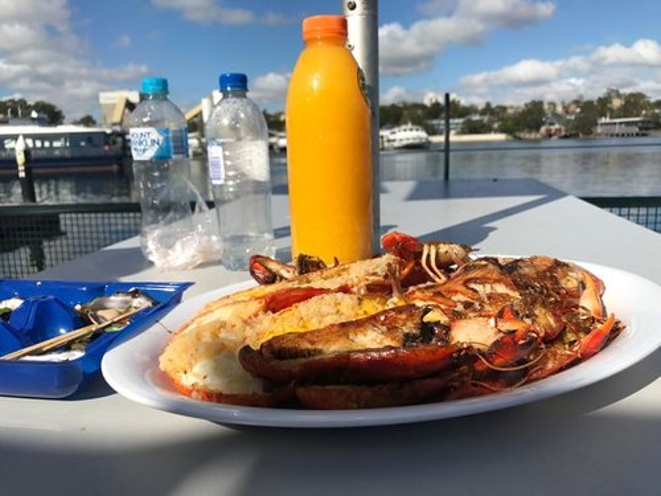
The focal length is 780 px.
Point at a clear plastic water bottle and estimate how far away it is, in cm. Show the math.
Pixel: (239, 173)
Opposite edges: (232, 73), (246, 267)
Apparent size = sqrt((246 - 232)**2 + (267 - 73)**2) = 195 px
True size ~ 22.1 cm
Depth = focal length * true size / apparent size = 780 * 22.1 / 195 = 88.4 cm
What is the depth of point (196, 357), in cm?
52.2
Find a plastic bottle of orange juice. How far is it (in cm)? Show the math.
Pixel: (328, 148)
Opposite edges: (323, 16), (333, 259)
Apparent size = sqrt((333 - 323)**2 + (259 - 16)**2) = 243 px
True size ~ 21.7 cm
Depth = focal length * true size / apparent size = 780 * 21.7 / 243 = 69.7 cm
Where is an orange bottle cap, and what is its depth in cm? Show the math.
Pixel: (324, 27)
Opposite edges: (303, 28), (345, 24)
Apparent size = sqrt((345 - 303)**2 + (28 - 24)**2) = 42 px
True size ~ 3.7 cm
Depth = focal length * true size / apparent size = 780 * 3.7 / 42 = 68.7 cm
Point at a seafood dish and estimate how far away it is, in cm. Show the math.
Pixel: (389, 328)
Opposite edges: (163, 352), (615, 316)
Apparent size = sqrt((615 - 163)**2 + (352 - 316)**2) = 453 px
True size ~ 30.7 cm
Depth = focal length * true size / apparent size = 780 * 30.7 / 453 = 52.9 cm
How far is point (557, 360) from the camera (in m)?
0.516
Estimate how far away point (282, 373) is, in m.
0.493
